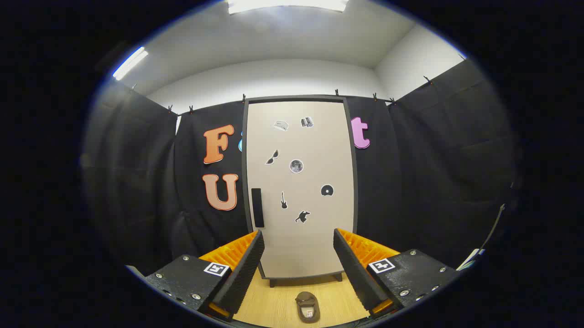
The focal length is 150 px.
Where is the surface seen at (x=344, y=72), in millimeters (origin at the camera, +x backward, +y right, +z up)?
(-1318, 559, 1313)

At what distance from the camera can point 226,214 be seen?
3.083 feet

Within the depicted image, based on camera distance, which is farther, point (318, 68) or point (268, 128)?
point (318, 68)

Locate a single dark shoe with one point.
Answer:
(307,307)

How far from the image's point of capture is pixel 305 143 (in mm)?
458

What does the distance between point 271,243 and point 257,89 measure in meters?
1.441

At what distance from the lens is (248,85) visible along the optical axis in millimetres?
1208

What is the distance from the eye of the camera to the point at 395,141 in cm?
96.8

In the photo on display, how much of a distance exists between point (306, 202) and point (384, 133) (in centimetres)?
95.9

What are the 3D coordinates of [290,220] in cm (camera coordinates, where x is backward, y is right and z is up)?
(-43.8, -1.8, -17.8)

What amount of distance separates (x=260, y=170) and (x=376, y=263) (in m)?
0.415

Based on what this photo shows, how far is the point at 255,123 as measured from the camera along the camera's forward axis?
1.492 feet

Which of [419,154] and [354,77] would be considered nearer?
[419,154]

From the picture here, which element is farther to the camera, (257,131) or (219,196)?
(219,196)

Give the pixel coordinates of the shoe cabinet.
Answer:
[301, 237]

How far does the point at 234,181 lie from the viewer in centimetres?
95.7

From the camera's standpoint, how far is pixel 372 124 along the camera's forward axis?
1027 mm

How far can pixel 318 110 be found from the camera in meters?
0.470

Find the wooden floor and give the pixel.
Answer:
(269,305)

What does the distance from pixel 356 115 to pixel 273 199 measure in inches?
39.52
